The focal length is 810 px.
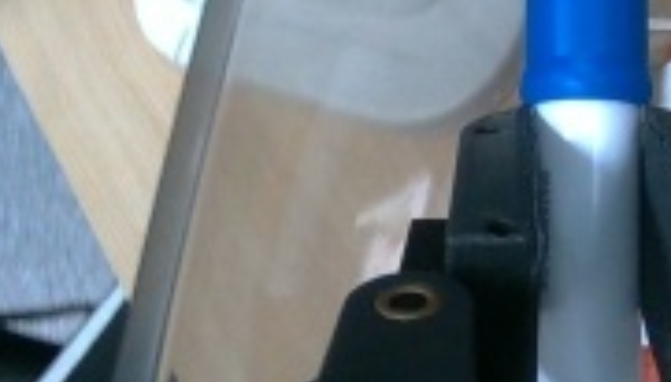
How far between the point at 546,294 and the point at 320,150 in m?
0.200

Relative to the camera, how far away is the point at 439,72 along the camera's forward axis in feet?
0.863

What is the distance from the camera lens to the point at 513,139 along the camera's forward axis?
0.309ft

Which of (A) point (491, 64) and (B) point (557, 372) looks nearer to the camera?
(B) point (557, 372)

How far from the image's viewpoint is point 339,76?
0.941 ft

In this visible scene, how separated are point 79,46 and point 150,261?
240 mm

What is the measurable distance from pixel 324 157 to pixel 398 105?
0.116 ft

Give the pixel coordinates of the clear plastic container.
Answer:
(209, 127)

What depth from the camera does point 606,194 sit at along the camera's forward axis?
0.092 metres

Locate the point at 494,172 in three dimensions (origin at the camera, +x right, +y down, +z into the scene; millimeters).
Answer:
(18, -2, 88)

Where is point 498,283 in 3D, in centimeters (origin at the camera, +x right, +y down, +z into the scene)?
(1.6, 0.9, 7.7)

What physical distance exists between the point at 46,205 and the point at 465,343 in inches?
49.81

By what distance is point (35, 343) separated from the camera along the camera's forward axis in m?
0.578

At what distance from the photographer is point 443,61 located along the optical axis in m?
0.263

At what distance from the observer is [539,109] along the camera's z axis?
9.9cm

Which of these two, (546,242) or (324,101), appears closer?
(546,242)

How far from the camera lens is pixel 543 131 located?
9.8cm
